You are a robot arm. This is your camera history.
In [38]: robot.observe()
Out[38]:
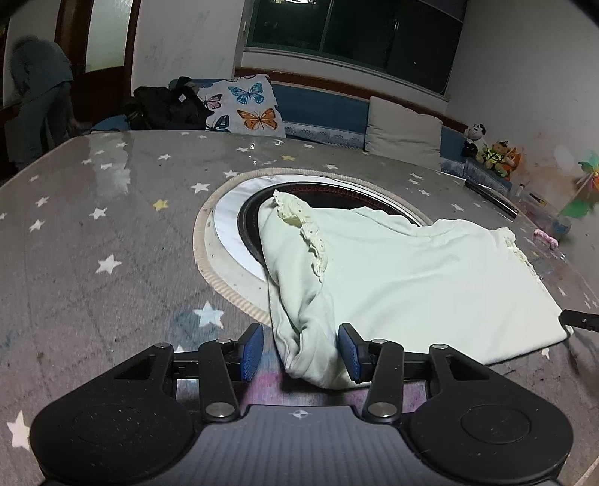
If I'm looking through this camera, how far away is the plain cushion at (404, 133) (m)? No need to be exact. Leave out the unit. 1.7
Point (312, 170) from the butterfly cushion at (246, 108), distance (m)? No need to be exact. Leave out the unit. 1.3
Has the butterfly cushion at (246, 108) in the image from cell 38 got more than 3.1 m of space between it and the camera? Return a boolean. False
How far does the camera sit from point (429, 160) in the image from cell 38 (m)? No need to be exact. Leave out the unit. 1.7
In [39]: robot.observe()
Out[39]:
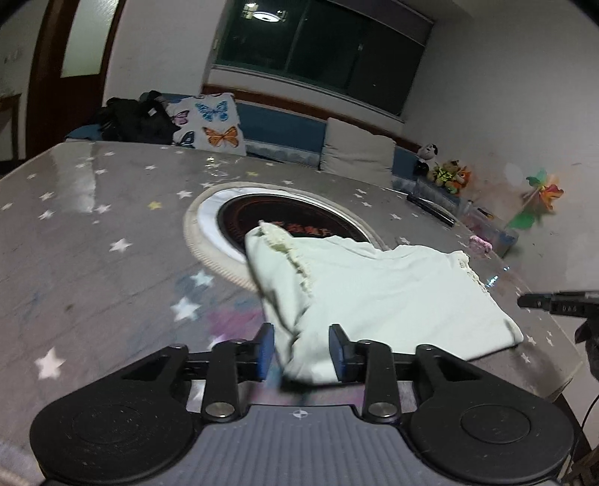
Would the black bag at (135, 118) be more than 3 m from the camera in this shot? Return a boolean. False
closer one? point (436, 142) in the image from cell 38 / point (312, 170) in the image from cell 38 point (312, 170) in the image from cell 38
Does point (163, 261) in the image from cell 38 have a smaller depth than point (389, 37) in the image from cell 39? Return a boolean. True
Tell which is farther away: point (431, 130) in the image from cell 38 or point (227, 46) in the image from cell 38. point (431, 130) in the image from cell 38
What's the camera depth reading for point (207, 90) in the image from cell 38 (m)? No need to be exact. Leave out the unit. 1.4
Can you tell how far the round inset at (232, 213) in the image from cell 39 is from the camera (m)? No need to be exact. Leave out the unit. 0.4
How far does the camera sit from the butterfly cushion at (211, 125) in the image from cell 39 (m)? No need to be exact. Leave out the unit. 1.5
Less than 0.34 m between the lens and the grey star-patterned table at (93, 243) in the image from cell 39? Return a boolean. True
